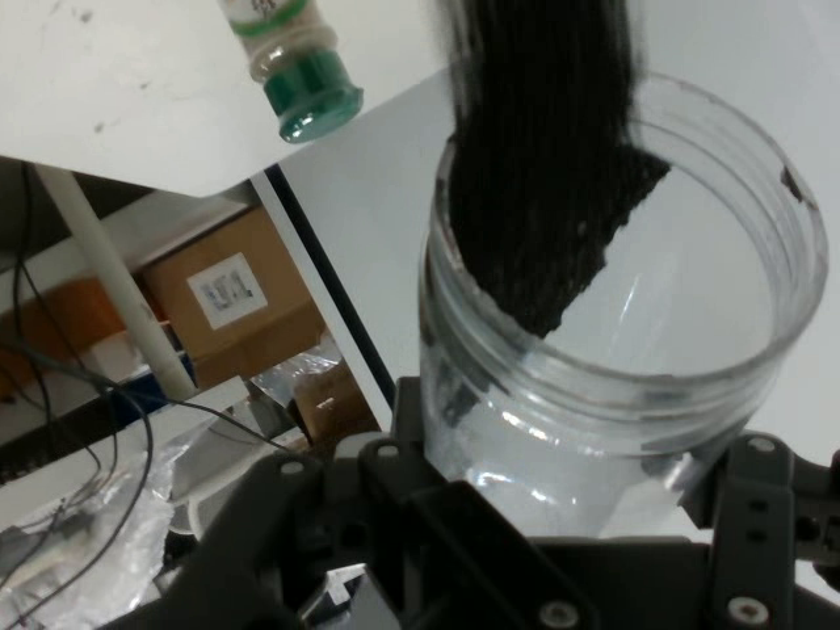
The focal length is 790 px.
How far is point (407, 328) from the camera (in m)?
1.003
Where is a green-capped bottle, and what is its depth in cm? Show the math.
Position in the image: (293, 64)
Opposite edges: (252, 78), (335, 37)
Size in the image = √((335 − 252)² + (78 − 37)²) = 93 px
True size ≈ 3.7 cm
Depth = focal length × true size ÷ size in the image = 790 × 3.7 ÷ 93 = 31.4 cm
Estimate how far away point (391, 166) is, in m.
0.975
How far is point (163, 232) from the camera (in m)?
1.160
